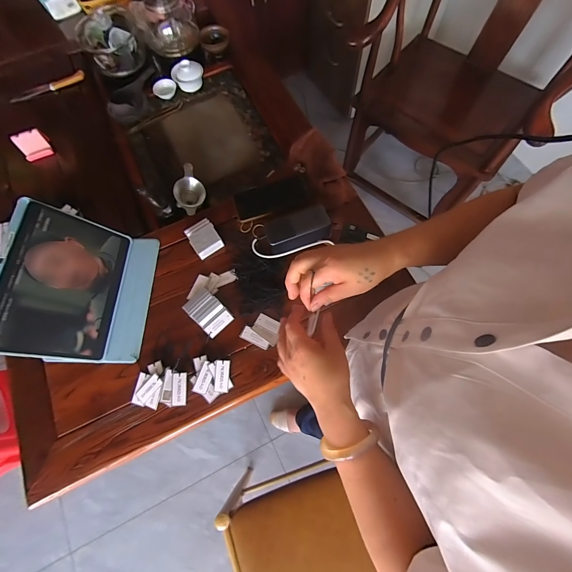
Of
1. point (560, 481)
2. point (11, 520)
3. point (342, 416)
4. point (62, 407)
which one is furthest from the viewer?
point (11, 520)

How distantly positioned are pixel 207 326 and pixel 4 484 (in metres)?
1.725

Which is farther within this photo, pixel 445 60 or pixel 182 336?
pixel 445 60

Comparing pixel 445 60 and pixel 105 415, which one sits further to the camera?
pixel 445 60

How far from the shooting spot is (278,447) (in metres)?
1.193

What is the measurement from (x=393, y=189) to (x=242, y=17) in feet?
3.589

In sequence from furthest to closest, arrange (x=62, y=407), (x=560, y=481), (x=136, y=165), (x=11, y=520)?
(x=11, y=520) > (x=136, y=165) > (x=62, y=407) > (x=560, y=481)

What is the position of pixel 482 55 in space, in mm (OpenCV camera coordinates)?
(781, -919, 1179)

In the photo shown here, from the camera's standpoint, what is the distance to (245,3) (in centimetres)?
136.8

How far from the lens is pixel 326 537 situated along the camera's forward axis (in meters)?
0.690

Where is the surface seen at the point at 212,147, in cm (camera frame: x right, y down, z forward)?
(-19.2, -36.0, 77.1)

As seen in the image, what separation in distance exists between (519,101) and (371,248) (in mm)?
1259

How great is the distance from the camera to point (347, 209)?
0.651 metres

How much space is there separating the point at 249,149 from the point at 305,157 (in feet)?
0.555

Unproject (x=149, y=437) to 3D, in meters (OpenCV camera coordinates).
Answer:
(-0.247, 0.274, 0.531)

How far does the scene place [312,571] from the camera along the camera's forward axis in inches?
26.60

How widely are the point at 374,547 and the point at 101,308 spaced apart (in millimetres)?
587

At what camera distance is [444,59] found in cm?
119.9

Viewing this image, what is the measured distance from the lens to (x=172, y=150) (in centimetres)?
77.8

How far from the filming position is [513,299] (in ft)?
0.653

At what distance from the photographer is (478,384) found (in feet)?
0.623

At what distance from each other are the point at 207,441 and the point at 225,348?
841 millimetres

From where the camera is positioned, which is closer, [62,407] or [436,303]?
[436,303]
